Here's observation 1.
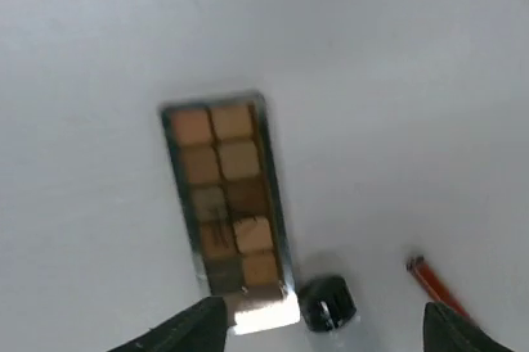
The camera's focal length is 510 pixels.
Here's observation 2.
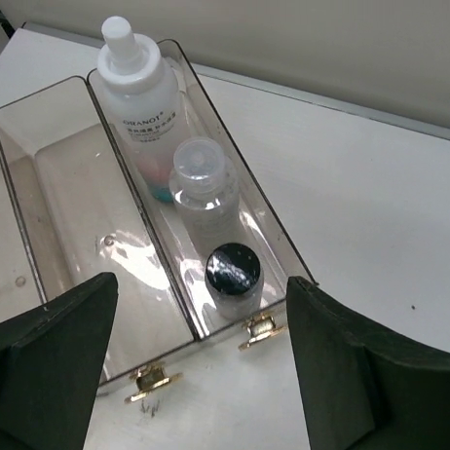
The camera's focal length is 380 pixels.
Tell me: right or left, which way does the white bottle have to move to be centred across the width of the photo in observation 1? left
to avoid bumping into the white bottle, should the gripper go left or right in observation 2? right
